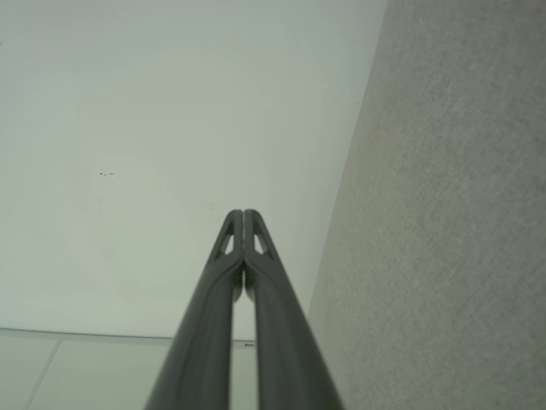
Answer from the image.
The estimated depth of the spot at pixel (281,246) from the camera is 78.1 cm.
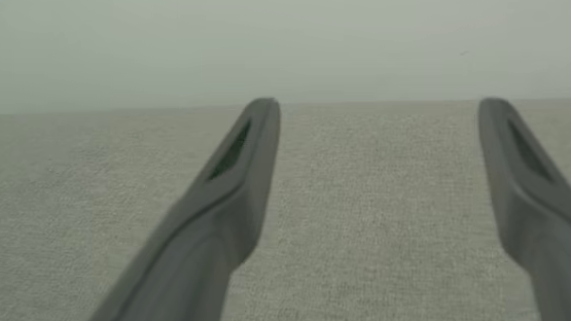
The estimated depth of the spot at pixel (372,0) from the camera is 57.9 cm.
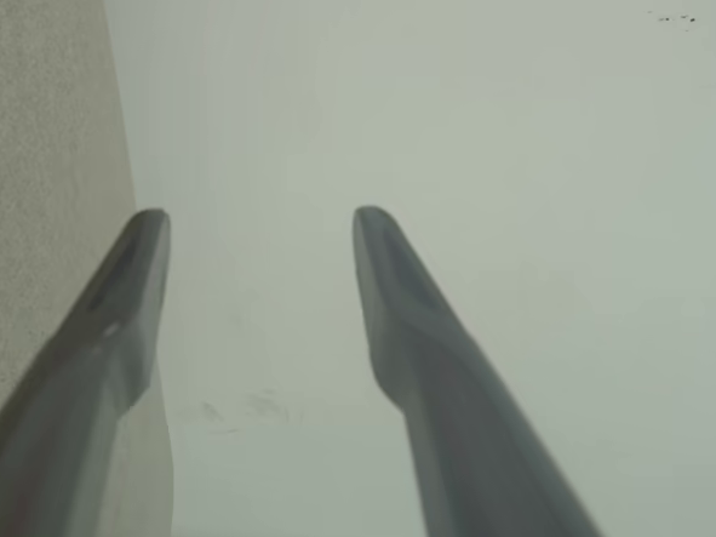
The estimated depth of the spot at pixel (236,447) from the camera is 102.2 cm.
